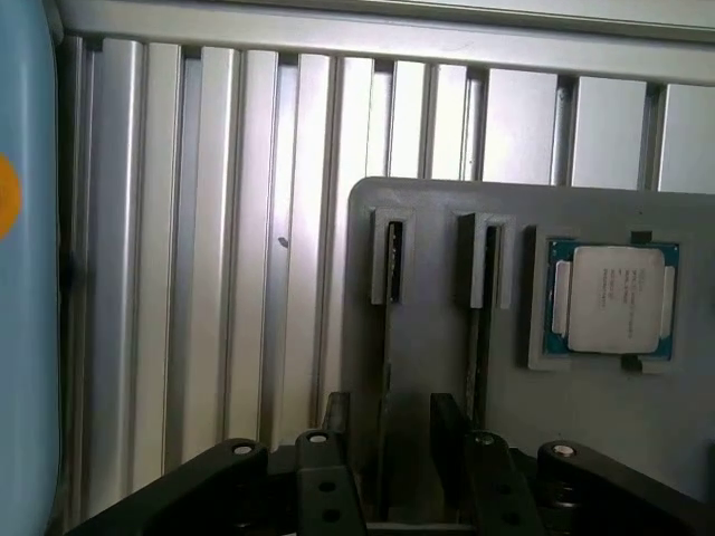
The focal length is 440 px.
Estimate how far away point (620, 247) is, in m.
0.170
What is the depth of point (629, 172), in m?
0.189
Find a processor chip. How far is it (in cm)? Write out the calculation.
Position in the image: (617, 279)
Endpoints: (612, 352), (620, 247)
Size in the image = √((620 - 612)² + (352 - 247)²) = 105 px
Actual size ≈ 4.2 cm
Depth = focal length × actual size / size in the image = 440 × 4.2 / 105 = 17.6 cm
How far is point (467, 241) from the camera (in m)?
0.167
